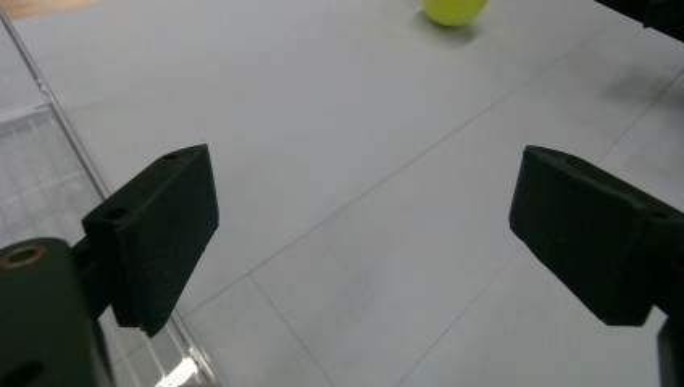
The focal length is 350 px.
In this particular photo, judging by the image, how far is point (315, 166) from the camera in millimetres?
233

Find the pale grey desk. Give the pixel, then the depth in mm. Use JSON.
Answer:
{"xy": [323, 121], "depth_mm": 259}

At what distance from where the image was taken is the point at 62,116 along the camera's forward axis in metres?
0.230

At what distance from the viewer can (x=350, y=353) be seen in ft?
0.558

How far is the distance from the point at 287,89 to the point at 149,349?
0.198m

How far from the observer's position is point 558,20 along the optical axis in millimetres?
416

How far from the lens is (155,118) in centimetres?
23.8

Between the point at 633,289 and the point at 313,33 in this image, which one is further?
the point at 313,33

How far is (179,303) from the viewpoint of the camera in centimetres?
17.1

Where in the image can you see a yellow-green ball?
[455, 8]

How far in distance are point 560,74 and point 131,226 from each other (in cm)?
40.5

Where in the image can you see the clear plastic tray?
(41, 176)

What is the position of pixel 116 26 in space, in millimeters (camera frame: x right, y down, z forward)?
(-191, -142, 296)

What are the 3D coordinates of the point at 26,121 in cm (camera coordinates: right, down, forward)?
(-20.5, -4.6, 22.6)

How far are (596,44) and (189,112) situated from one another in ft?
1.440

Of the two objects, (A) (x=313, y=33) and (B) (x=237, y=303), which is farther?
(A) (x=313, y=33)

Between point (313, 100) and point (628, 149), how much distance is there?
0.270 meters

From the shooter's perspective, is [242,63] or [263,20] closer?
[242,63]

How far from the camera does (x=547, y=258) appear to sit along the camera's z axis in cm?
8.4

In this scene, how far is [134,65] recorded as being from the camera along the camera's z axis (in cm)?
26.8
